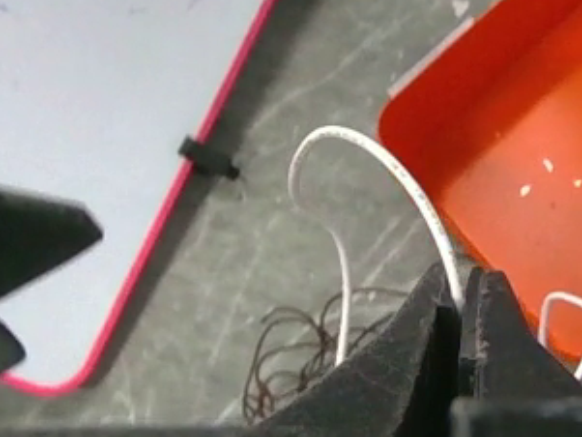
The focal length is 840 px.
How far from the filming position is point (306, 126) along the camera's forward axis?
551 millimetres

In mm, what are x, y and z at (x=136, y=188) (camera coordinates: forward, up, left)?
(558, 19, 91)

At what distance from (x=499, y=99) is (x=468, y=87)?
0.020 meters

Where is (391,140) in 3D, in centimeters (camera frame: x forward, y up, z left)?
(46.3, 4.3, -5.6)

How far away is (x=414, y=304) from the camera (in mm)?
119

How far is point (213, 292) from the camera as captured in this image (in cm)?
54.4

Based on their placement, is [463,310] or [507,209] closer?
[463,310]

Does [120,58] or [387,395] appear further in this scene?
[120,58]

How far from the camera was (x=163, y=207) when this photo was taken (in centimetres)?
55.9

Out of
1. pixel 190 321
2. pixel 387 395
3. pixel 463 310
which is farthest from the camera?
pixel 190 321

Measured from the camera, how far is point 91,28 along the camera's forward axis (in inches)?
21.86

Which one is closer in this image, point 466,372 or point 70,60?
point 466,372

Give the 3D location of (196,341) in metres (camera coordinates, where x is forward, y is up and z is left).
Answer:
(0.538, -0.073, 0.053)

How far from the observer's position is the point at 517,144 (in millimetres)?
464

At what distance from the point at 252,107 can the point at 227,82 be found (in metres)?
0.030

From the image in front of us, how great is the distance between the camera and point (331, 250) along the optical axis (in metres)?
0.508

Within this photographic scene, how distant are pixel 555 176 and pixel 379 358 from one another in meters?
0.374

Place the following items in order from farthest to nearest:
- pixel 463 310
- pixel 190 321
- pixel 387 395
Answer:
pixel 190 321 → pixel 463 310 → pixel 387 395

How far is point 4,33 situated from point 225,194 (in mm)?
159

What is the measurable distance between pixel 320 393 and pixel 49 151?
1.608 feet

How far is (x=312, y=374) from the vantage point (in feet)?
1.599

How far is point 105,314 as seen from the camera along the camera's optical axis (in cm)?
55.8

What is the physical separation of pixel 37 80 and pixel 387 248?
0.778 ft
